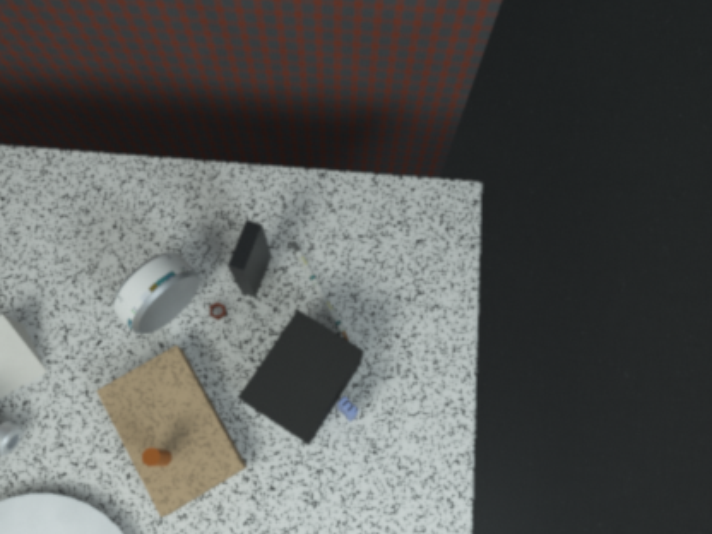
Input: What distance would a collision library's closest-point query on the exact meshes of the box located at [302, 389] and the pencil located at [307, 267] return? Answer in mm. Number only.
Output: 12
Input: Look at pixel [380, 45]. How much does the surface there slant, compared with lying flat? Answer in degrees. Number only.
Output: 90
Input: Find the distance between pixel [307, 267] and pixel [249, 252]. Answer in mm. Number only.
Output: 101
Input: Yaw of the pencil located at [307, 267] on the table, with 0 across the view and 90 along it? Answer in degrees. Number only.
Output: 61
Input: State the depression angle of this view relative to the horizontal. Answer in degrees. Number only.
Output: 72
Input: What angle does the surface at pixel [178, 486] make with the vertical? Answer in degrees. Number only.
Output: 90
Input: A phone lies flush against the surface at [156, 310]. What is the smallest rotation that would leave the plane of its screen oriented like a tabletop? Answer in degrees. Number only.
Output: 89
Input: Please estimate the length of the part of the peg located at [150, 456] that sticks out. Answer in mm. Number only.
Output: 43
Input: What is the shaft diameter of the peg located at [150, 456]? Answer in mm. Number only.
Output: 16
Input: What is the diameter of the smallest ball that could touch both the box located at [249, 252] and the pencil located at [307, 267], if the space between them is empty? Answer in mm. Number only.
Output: 24
